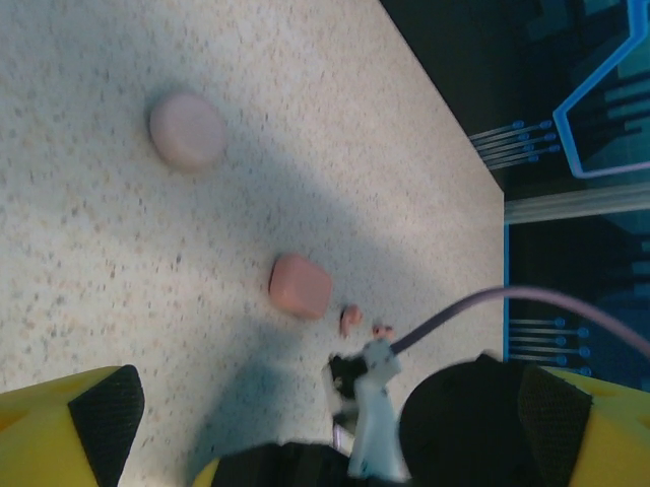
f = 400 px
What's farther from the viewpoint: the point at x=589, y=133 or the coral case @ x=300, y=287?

The point at x=589, y=133, it's more distant.

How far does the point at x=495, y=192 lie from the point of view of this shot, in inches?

32.5 in.

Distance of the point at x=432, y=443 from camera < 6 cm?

No.

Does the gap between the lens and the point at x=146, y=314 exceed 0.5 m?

No.

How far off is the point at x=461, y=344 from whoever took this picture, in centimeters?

The point at x=461, y=344 sits about 60.1 cm away.

